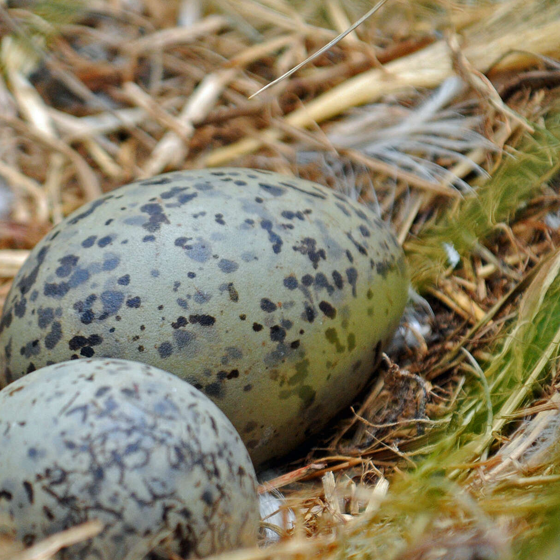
Would the speckled egg at (x=219, y=293) make it through a 80 mm-wide passage? Return a boolean.

true

How far into the scene is the speckled egg at (x=219, y=293), counting from the camera? In mm, please.

199 mm

